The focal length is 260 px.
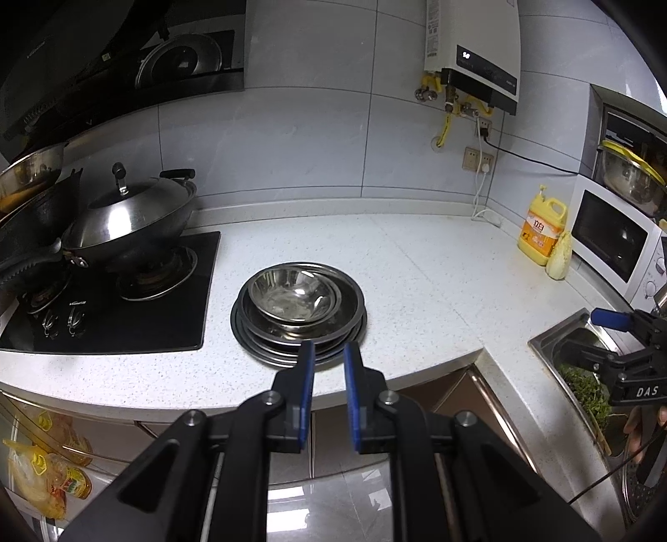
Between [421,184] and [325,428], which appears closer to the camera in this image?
[325,428]

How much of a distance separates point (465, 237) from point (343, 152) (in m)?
0.458

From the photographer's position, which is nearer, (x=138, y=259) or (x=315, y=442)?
(x=138, y=259)

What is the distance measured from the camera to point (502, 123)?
70.6 cm

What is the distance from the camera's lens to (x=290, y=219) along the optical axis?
0.720 m

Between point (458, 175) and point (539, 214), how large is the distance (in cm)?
33.7

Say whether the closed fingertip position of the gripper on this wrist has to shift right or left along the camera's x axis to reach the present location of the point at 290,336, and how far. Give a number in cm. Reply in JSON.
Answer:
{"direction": "left", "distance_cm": 4.9}

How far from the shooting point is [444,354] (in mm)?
354

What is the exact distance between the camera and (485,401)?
1.152 ft

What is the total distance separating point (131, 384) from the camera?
0.260m

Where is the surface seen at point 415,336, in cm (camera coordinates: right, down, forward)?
(13.4, 8.8, 38.4)

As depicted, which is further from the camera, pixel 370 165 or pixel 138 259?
pixel 370 165

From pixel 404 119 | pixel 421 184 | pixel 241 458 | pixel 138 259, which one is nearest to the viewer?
pixel 241 458

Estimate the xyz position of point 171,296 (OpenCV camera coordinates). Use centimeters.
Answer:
(-29.4, 2.9, 41.3)

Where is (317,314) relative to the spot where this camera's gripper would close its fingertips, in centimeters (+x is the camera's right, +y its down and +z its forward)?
(-1.8, 1.6, 24.6)

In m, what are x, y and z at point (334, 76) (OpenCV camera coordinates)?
(0.011, -0.545, 0.531)

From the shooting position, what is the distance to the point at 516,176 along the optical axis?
0.727 m

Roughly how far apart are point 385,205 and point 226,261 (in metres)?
0.522

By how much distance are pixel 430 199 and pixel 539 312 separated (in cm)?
54.9

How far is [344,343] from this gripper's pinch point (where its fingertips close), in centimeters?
21.3

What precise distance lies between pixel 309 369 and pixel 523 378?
40.2cm

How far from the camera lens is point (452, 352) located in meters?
0.357

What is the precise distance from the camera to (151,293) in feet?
1.318

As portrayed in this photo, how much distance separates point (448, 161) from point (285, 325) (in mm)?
803

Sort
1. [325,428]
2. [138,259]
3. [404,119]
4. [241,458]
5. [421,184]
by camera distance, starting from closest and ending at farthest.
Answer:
[241,458], [138,259], [325,428], [404,119], [421,184]

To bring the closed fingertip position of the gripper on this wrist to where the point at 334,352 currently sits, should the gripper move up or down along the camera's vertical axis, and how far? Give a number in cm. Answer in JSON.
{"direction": "down", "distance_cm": 5.9}

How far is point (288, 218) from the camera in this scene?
725 millimetres
